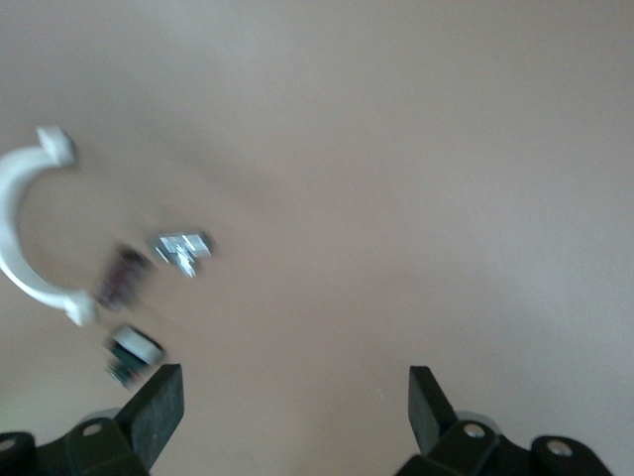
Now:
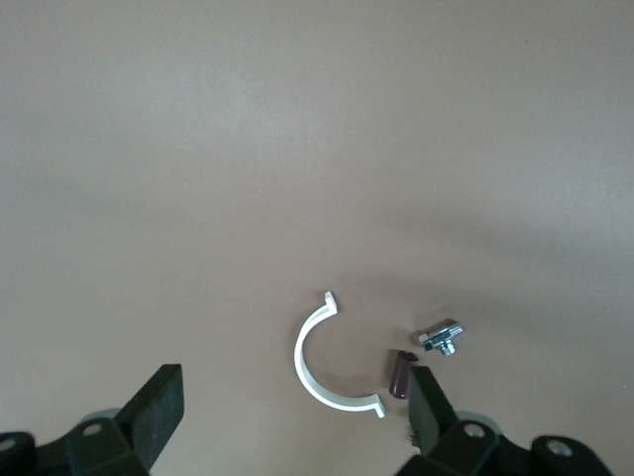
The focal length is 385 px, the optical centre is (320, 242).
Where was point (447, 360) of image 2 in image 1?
[185, 285]
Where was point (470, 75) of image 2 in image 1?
out of view
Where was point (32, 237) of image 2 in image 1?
out of view
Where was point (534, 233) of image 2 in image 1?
[342, 162]
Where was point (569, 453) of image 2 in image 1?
on the gripper
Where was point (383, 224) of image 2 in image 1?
[163, 72]
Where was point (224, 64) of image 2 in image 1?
out of view
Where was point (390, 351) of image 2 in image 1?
[120, 245]
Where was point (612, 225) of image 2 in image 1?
[437, 192]
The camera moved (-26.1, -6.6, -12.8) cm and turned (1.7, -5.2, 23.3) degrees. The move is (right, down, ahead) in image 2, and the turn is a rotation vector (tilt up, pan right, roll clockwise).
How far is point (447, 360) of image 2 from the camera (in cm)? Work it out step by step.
Same point in image 1: (185, 285)
Lens distortion: small
Corrected for the turn = (185, 285) rotated by (-1.7, 5.2, -23.3) degrees = (251, 337)
Parallax in x = 251 - 447 = -196 px
Pixels from centre = 251 - 320 = -69 px
Depth = (focal length * move right - pixels from centre * move ahead) / parallax = (385 * (-26.1) - (-69) * (-12.8)) / (-196) = (-10048.5 - 883.2) / (-196) = -10931.7 / (-196) = 55.8 cm
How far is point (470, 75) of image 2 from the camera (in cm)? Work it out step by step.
Same point in image 1: out of view, so can't triangulate
Depth ≈ 48.1 cm
